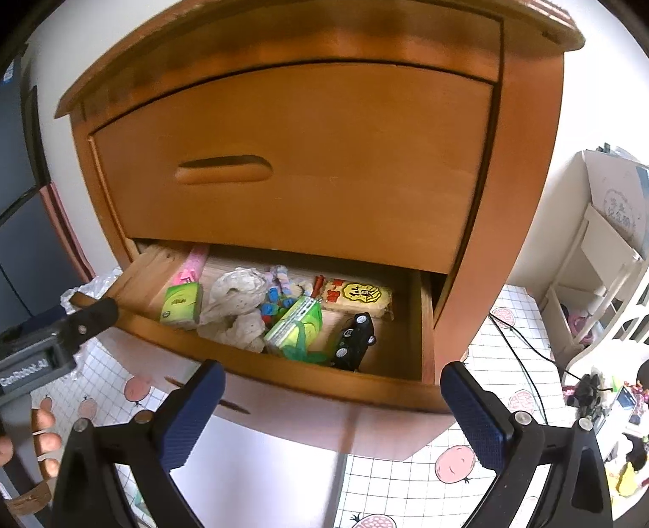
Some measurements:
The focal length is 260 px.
| measured depth of point (187, 196) | 20.9 cm |
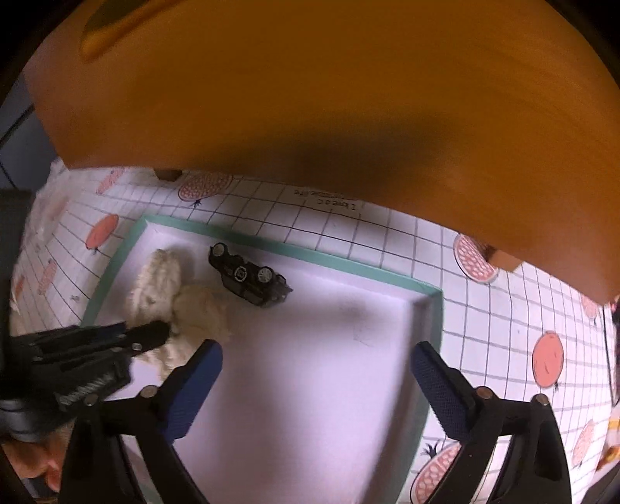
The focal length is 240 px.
| measured depth of point (419, 392) | 13.8 cm |
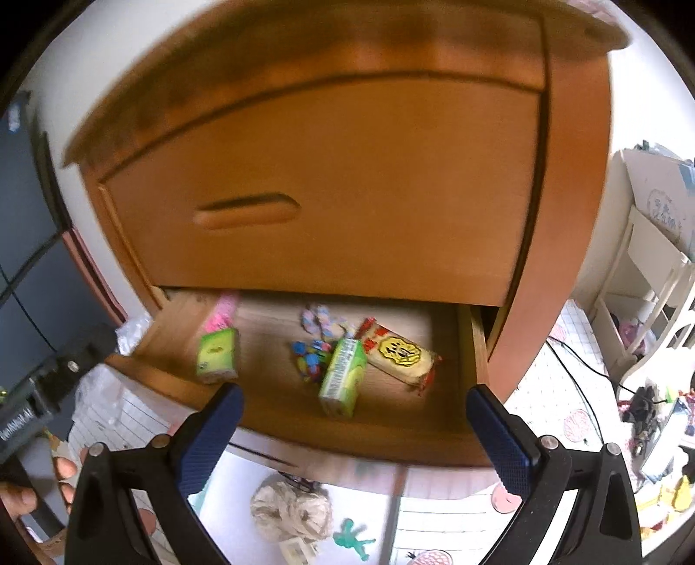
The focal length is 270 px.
| measured depth of point (559, 277) | 13.8 cm |
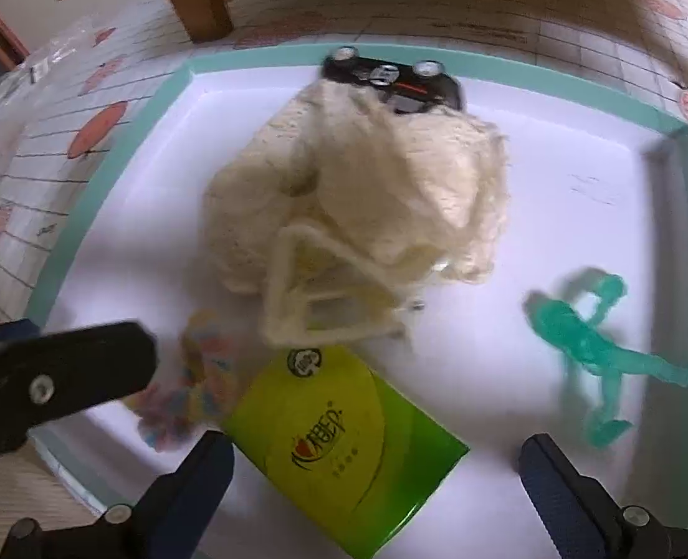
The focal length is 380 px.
| measured depth of point (134, 63) | 31.7 cm |
